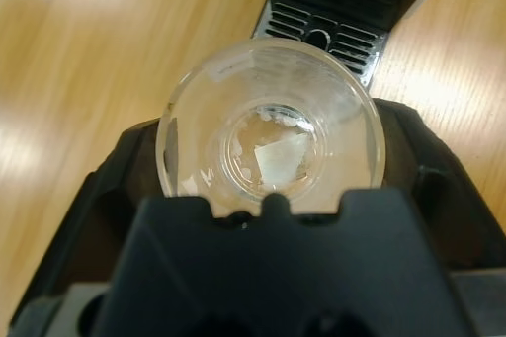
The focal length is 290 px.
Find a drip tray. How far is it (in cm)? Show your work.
Pixel: (356, 44)
Edge pixels: (261, 16), (377, 60)
Size in pixels = √((377 - 261)² + (60 - 16)²) = 124 px
True size ≈ 8.1 cm
Distance = focal length · true size / size in pixels = 290 · 8.1 / 124 = 18.9 cm
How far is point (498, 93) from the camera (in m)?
0.203
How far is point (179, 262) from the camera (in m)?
0.047
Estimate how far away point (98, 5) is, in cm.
23.0
